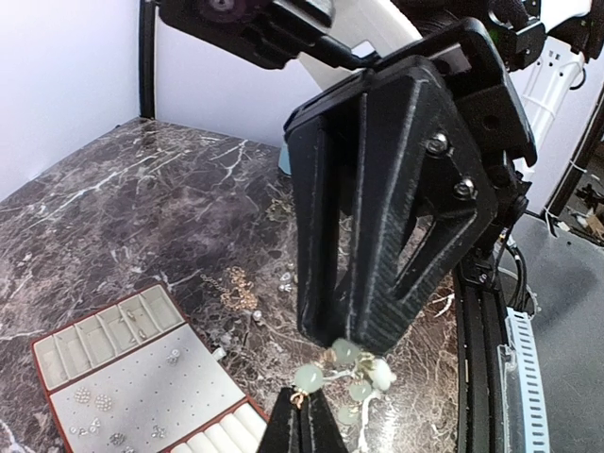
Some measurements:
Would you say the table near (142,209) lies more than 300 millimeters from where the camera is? yes
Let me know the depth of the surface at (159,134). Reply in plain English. The surface at (159,134) has a depth from the camera of 623 millimeters.
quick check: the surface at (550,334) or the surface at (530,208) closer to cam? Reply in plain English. When the surface at (550,334) and the surface at (530,208) are compared by distance to the camera, the closer is the surface at (550,334).
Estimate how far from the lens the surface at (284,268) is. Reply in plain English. The z-distance from the camera to the surface at (284,268) is 384 millimeters.
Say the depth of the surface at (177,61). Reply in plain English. The distance from the camera to the surface at (177,61) is 665 millimeters.
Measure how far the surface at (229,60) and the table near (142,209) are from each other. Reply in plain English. A straight line from the surface at (229,60) to the table near (142,209) would be 399 millimeters long.
